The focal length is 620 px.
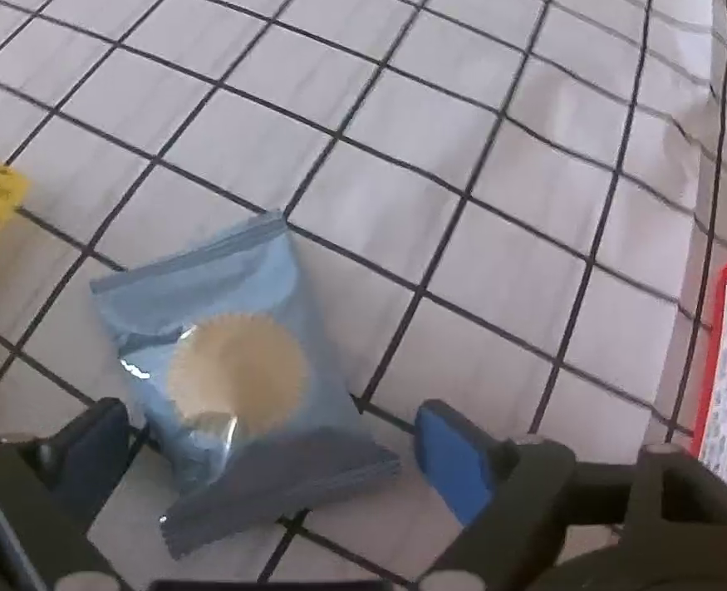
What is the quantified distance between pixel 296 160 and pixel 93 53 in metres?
0.094

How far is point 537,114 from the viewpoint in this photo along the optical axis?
21.6 cm

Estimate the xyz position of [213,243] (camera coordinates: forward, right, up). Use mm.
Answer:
(179, -44, 15)

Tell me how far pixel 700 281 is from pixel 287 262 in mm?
144

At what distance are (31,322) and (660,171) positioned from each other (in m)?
0.222

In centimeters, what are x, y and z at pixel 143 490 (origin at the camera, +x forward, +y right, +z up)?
(15.2, -5.7, -5.2)

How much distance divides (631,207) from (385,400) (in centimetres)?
11.2

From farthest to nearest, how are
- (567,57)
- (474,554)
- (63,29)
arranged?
1. (567,57)
2. (63,29)
3. (474,554)

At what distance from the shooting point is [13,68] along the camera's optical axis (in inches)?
7.90

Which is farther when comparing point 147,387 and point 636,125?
point 636,125

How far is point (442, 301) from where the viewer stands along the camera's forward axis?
183mm

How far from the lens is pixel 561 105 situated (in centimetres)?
21.9

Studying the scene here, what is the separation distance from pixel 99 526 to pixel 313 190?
118mm

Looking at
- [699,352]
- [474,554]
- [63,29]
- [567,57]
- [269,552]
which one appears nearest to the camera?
[474,554]

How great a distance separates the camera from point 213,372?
149 millimetres

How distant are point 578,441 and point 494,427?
1.05 inches

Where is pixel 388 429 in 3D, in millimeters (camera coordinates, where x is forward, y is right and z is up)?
(166, 7, -36)

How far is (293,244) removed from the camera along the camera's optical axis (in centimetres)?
18.2

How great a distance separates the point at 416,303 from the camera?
0.182m

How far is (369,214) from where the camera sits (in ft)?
0.629

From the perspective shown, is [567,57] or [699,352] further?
[567,57]

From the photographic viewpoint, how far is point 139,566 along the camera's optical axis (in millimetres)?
143

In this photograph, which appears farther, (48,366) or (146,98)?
(146,98)
